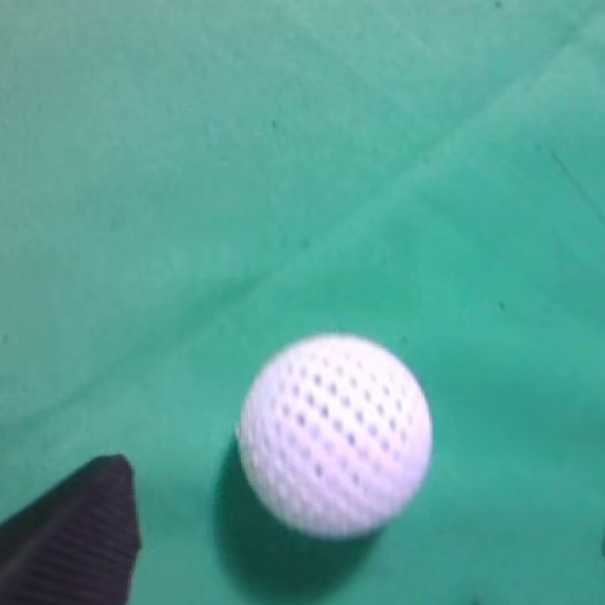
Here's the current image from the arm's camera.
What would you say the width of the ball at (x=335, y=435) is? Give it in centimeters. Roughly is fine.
Probably around 4 centimeters.
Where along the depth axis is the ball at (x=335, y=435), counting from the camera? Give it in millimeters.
Estimated at 129 millimeters.
